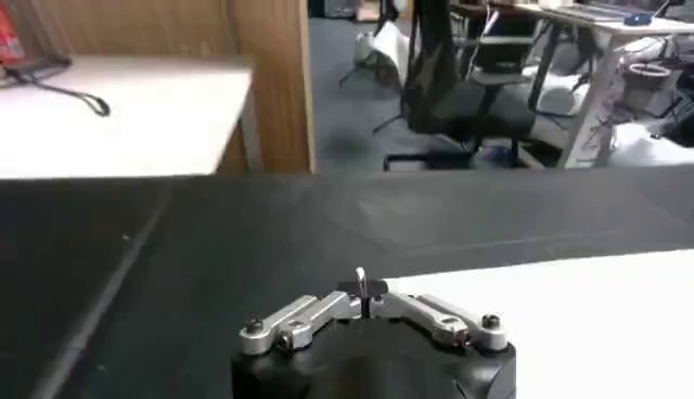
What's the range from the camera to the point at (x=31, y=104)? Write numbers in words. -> six hundred seventy millimetres
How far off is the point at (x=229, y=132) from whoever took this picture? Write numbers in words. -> five hundred eighty-five millimetres
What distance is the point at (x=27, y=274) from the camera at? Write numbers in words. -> three hundred eighteen millimetres
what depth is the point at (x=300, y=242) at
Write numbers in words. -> three hundred fifty-six millimetres
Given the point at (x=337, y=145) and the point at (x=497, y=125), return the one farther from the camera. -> the point at (x=337, y=145)
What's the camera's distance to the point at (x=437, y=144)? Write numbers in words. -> two thousand two hundred ninety-three millimetres
